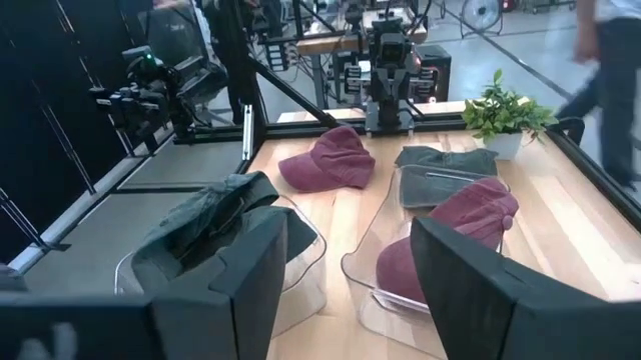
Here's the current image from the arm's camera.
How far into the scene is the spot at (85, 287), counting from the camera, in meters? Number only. 1.966
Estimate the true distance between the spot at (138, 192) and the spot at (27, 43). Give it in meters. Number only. 1.304
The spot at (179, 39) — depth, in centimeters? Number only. 339.9
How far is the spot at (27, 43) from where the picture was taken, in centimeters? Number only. 224.0
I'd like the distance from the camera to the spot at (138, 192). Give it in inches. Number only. 112.9
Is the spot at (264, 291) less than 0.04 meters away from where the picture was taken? No
